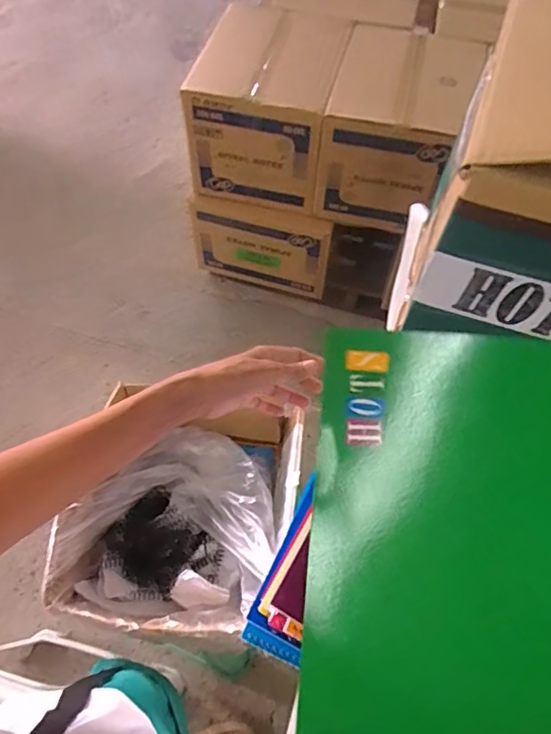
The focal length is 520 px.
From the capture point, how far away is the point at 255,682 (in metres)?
1.124

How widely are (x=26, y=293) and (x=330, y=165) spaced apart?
1045 mm

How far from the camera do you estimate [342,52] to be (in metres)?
1.142

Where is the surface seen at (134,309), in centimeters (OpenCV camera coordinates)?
(-42.9, -17.4, 157.9)

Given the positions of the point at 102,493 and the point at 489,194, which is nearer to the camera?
the point at 489,194

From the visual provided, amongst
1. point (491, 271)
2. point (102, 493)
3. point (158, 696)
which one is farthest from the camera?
point (102, 493)

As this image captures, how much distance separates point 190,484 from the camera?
719 millimetres

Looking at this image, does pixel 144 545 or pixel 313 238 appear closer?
pixel 144 545

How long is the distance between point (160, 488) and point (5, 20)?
2.069 meters

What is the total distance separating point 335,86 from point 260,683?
129.5 cm

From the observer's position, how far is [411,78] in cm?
112.3

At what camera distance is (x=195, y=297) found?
5.295 ft

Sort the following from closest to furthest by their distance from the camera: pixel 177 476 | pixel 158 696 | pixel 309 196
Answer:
pixel 158 696, pixel 177 476, pixel 309 196

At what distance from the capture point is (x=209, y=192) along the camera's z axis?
1279mm

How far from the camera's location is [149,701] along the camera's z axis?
1.752ft

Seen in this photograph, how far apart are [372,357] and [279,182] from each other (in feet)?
3.490

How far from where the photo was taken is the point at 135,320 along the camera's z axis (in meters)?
1.584

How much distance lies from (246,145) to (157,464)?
773 millimetres

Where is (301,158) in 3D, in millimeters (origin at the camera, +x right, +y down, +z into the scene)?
(57, -460, 1149)

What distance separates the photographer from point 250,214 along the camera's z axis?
1.314 m

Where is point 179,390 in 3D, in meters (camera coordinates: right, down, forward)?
(-0.080, 0.020, 0.436)

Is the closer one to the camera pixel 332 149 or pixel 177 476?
pixel 177 476

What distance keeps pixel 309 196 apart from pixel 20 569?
1094mm
